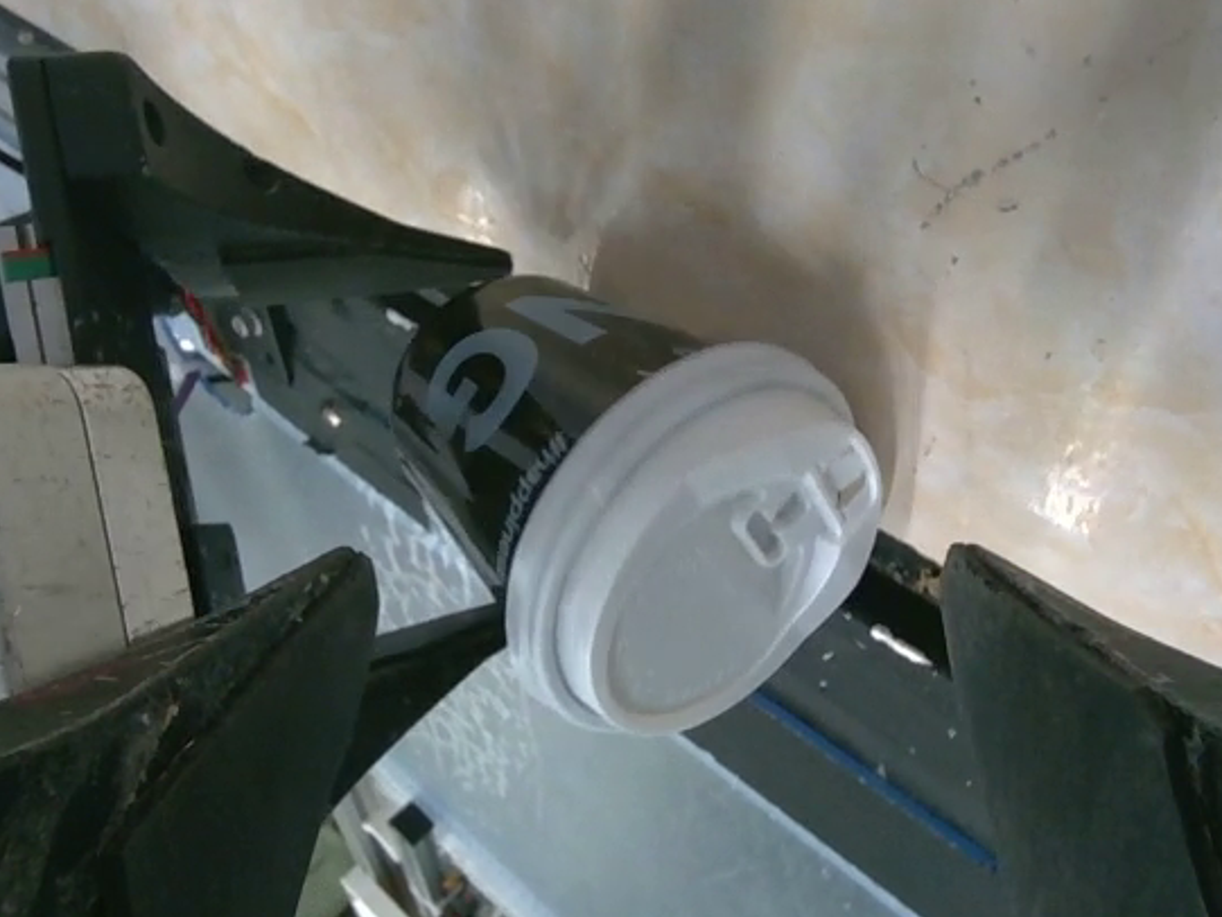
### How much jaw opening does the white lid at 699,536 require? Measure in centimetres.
approx. 8.4 cm

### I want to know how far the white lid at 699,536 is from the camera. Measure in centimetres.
approx. 18.2 cm

